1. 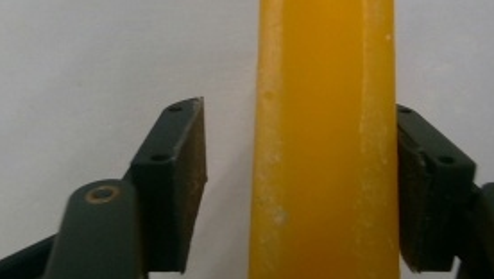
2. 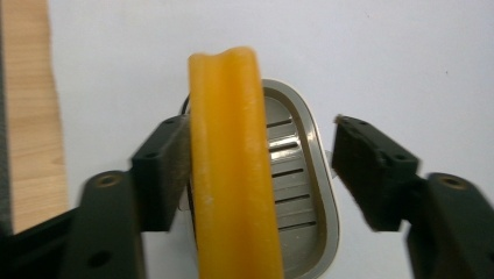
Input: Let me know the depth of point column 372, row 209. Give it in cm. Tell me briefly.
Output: Point column 372, row 209 is at a depth of 8.2 cm.
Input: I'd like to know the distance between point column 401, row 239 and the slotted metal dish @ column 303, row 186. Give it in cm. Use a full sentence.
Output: Taking depth into account, point column 401, row 239 and the slotted metal dish @ column 303, row 186 are 11.5 cm apart.
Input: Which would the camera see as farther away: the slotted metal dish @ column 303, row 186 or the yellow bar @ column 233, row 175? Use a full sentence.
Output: Given the slotted metal dish @ column 303, row 186 and the yellow bar @ column 233, row 175, the farther one from the lens is the slotted metal dish.
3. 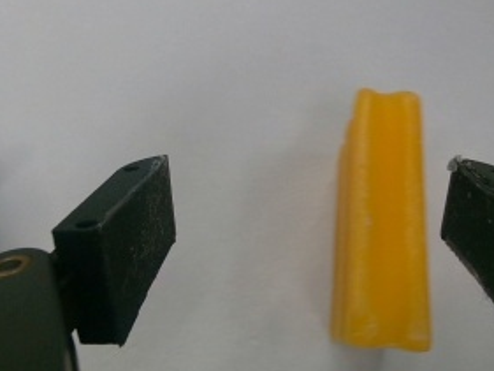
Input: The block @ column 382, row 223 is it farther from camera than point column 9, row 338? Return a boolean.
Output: True
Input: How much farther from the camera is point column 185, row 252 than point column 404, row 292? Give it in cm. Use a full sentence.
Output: Relative to the camera, point column 185, row 252 is deeper than point column 404, row 292 by 8.2 cm.
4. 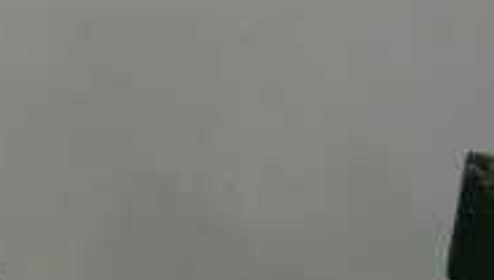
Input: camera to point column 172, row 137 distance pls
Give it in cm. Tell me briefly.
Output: Point column 172, row 137 is at a depth of 14.8 cm.
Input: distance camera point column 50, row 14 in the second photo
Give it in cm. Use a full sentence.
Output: Point column 50, row 14 in the second photo lies at roughly 19.7 cm from the camera.
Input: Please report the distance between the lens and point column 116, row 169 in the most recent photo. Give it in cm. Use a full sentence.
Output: The z-distance from the camera to point column 116, row 169 in the most recent photo is 14.1 cm.
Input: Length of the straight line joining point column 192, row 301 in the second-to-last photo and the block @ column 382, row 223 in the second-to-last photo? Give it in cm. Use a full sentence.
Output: The distance separating point column 192, row 301 in the second-to-last photo and the block @ column 382, row 223 in the second-to-last photo is roughly 11.3 cm.
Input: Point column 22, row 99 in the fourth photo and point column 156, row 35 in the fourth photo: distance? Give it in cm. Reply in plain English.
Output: Straight-line distance, point column 22, row 99 in the fourth photo to point column 156, row 35 in the fourth photo: 4.2 cm.
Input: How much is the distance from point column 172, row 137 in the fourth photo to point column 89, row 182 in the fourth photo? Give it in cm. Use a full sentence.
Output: Point column 172, row 137 in the fourth photo and point column 89, row 182 in the fourth photo are 2.4 cm apart.
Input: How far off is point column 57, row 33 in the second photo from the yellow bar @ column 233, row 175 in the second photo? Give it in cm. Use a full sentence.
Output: A straight line from the yellow bar @ column 233, row 175 in the second photo to point column 57, row 33 in the second photo would be 19.9 cm long.
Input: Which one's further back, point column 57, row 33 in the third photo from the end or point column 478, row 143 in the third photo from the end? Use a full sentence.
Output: Of the pair point column 57, row 33 in the third photo from the end and point column 478, row 143 in the third photo from the end, the one farther out is point column 478, row 143 in the third photo from the end.
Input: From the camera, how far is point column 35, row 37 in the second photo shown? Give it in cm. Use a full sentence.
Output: From the lens, point column 35, row 37 in the second photo shown is about 19.1 cm away.
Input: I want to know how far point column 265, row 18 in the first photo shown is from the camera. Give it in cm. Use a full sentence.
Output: The estimated depth of point column 265, row 18 in the first photo shown from the camera is 8.7 cm.
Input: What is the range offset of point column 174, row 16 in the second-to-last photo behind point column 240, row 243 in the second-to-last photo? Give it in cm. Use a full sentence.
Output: From the camera, point column 174, row 16 in the second-to-last photo is more distant than point column 240, row 243 in the second-to-last photo by 6.5 cm.
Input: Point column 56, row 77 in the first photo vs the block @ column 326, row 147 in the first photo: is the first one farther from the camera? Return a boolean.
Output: True
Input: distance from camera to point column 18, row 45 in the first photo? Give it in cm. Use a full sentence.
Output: Point column 18, row 45 in the first photo sits 15.6 cm from the camera.
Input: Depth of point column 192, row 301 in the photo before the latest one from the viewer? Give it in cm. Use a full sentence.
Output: Point column 192, row 301 in the photo before the latest one is at a depth of 20.7 cm.
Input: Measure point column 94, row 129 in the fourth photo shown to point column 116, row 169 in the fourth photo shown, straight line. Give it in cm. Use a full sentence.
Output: From point column 94, row 129 in the fourth photo shown to point column 116, row 169 in the fourth photo shown it is 1.3 cm.
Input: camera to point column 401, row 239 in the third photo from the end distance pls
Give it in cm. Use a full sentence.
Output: From the lens, point column 401, row 239 in the third photo from the end is about 20.4 cm away.
